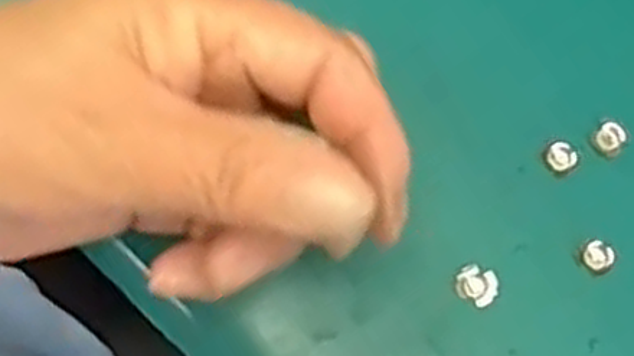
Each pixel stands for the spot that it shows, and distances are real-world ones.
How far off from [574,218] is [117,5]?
0.142 m

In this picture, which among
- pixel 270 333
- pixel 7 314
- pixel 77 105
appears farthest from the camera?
pixel 7 314

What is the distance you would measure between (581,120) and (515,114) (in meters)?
0.018

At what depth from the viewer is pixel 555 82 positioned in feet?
0.984

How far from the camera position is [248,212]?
0.221 metres

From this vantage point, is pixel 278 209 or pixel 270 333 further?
pixel 270 333

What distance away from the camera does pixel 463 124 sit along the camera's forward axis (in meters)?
0.296

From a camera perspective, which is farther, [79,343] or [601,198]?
[79,343]

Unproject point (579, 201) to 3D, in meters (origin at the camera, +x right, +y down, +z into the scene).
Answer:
(0.072, 0.006, 0.295)

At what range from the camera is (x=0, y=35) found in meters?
0.218

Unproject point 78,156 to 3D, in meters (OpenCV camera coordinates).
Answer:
(-0.048, -0.004, 0.215)

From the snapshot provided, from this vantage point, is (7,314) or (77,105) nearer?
(77,105)

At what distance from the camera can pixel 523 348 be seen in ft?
0.937

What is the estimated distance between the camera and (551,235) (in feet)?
0.962

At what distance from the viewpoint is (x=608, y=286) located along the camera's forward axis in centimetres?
29.1

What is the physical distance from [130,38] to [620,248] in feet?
0.491

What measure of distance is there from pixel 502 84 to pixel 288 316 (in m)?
0.088

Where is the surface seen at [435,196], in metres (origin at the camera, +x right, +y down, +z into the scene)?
(0.032, 0.005, 0.291)

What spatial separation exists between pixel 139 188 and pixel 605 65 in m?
0.148

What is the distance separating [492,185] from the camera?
29.4cm

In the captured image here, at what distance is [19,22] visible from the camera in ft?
0.724

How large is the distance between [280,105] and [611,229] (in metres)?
0.111

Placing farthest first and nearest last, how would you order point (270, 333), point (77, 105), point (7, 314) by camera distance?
point (7, 314) > point (270, 333) > point (77, 105)
